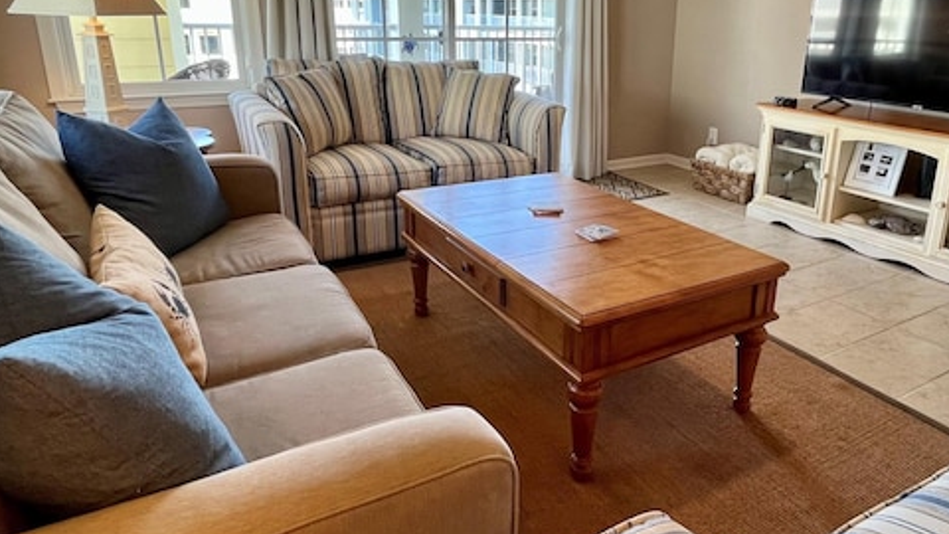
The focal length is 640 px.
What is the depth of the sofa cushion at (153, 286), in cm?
126.3
